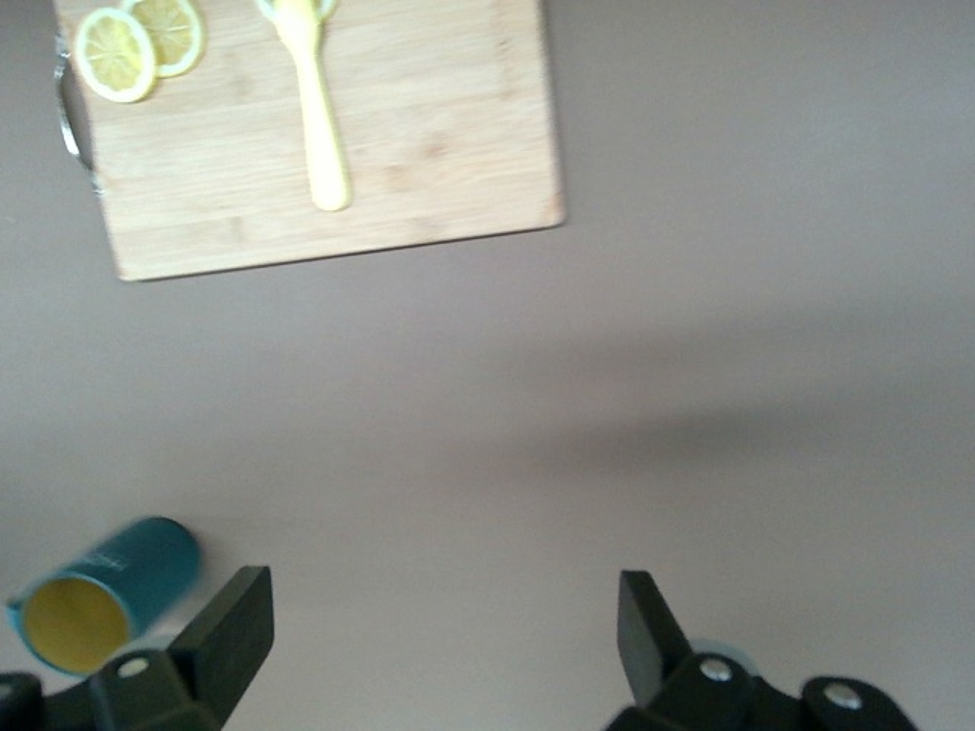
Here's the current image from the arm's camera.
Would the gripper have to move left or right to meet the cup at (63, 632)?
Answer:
left
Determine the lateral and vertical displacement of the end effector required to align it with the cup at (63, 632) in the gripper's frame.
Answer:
left by 30.8 cm / down by 17.0 cm
